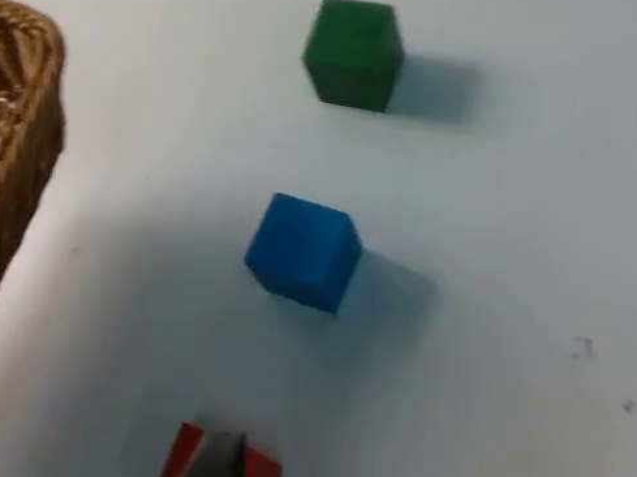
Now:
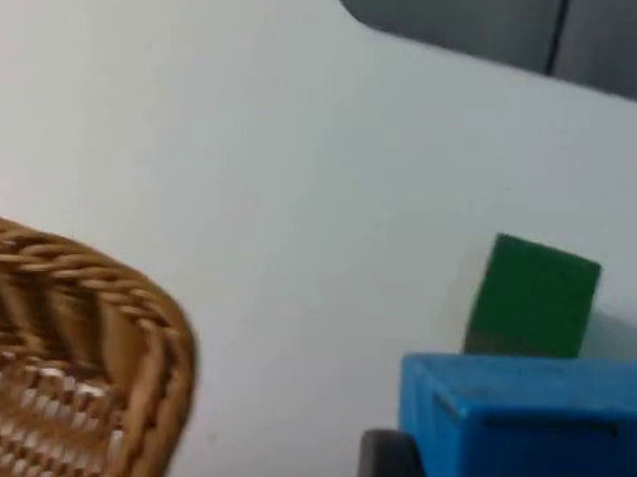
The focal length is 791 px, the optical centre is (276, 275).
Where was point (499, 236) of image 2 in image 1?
out of view
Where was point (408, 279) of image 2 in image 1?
[284, 53]
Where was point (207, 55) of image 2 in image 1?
out of view
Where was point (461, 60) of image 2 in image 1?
out of view
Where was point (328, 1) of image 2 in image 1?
out of view
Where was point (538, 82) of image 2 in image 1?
out of view
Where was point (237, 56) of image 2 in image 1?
out of view
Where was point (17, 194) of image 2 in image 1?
hidden
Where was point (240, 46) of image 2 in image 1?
out of view
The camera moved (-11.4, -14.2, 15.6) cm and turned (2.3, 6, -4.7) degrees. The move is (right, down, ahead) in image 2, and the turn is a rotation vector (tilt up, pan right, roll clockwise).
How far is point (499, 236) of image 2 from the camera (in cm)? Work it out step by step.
In image 1: out of view, so can't triangulate
Depth ≈ 37.7 cm
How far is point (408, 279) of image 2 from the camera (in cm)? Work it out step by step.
In image 1: (284, 53)
Lens distortion: small
Corrected for the turn = (284, 53) rotated by (-2.3, -6, 4.7) degrees = (218, 84)
Disparity in y = 84 − 279 = -195 px
Pixels from centre = 84 − 275 = -191 px
Depth = (focal length × move down − pixels from centre × move ahead) / disparity = (791 × (-14.2) − (-191) × 15.6) / (-195) = (-11232.2 − (-2979.6)) / (-195) = -8252.6 / (-195) = 42.3 cm
